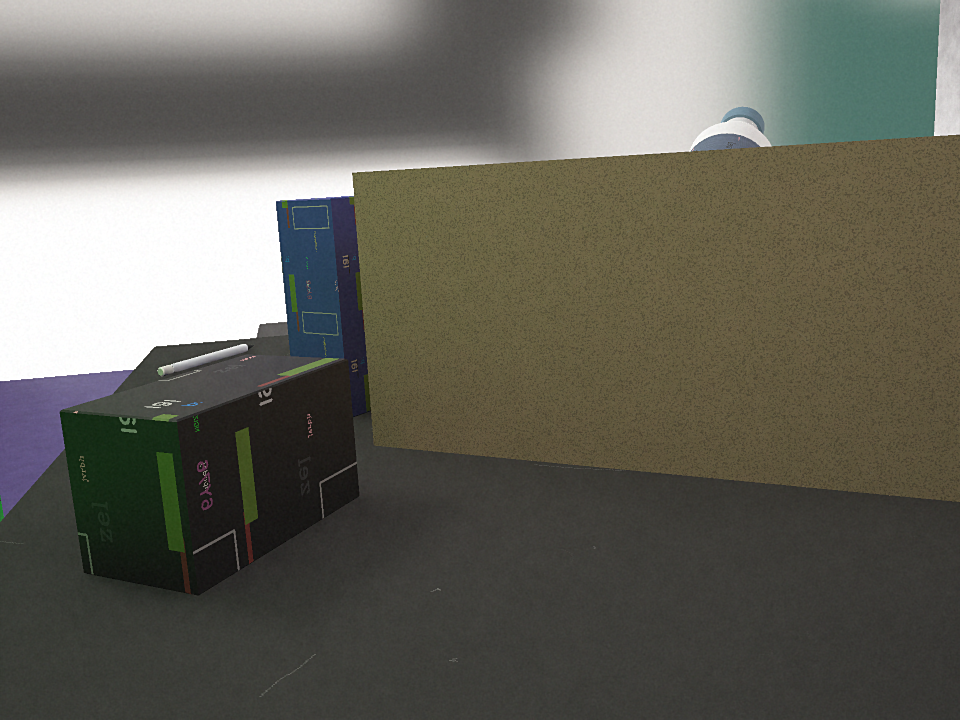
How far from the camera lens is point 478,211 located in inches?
19.71

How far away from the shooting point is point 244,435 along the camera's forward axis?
388mm

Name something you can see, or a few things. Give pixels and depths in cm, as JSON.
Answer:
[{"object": "pen", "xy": [203, 359], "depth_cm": 86.2}]

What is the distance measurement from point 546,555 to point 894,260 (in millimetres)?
211

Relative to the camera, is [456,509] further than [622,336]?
No

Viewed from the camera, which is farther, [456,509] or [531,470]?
[531,470]

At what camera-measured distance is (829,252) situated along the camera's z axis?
1.394ft

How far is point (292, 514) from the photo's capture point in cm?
42.1

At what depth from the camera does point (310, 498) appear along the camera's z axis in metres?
0.433

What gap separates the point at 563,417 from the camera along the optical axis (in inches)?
19.82

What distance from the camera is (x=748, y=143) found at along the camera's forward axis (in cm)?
54.5

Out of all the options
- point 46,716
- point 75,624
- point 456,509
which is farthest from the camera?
point 456,509

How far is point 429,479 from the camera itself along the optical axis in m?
0.495

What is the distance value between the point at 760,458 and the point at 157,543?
0.965 ft

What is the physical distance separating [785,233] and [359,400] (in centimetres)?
32.7

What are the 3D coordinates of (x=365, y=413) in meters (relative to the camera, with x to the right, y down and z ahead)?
(-0.083, 0.039, 0.646)

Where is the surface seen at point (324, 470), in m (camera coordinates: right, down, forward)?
(-0.077, 0.055, 0.443)

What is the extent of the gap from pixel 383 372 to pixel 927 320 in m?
0.302
